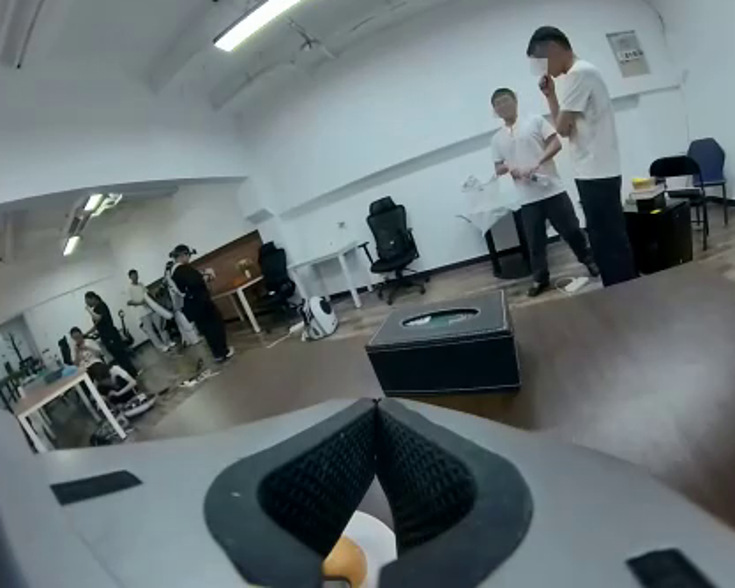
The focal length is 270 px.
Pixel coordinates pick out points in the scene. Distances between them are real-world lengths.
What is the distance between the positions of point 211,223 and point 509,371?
17.349ft

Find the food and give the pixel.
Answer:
(341, 565)

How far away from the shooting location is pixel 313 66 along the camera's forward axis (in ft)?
9.55

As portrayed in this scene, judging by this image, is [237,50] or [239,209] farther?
[239,209]

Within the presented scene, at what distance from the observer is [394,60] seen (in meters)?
2.63

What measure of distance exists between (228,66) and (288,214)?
2.28m

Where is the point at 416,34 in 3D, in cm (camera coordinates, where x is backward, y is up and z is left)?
(-241.0, 320.6, -58.9)

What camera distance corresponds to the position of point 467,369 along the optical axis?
34.2 cm

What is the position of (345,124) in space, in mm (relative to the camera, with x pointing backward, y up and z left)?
(-3158, 2260, 310)

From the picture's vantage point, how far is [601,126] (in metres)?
0.89

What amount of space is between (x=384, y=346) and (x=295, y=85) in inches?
164.70

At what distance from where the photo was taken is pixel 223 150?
3218 millimetres

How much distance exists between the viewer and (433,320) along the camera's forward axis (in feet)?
1.30

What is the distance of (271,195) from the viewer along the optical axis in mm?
3899

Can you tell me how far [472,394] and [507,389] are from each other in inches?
1.81

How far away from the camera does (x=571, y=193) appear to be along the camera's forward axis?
2.72 metres

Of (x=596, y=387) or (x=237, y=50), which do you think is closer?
(x=596, y=387)

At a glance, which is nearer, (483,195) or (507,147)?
(507,147)
